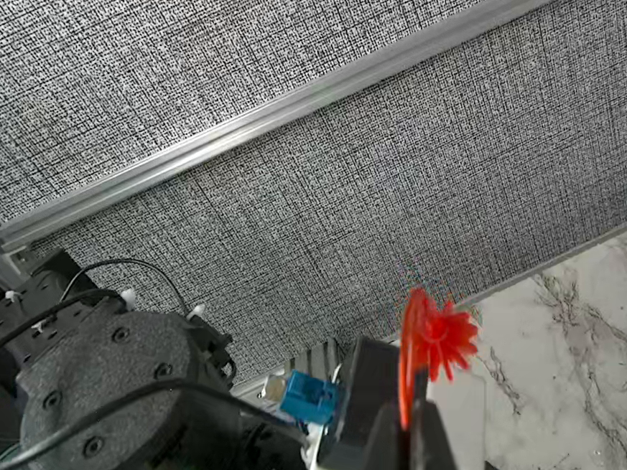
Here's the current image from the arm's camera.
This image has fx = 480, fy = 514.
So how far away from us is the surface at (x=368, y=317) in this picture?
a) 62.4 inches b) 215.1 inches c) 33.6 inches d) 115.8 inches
c
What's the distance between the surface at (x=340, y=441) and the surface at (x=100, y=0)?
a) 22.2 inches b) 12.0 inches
a
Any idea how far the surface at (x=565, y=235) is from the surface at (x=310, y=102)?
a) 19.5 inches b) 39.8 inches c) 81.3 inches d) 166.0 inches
a
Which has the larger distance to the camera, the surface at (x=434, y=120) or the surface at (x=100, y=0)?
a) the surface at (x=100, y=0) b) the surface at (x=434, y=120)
b
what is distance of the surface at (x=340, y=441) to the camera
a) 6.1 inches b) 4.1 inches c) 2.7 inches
a
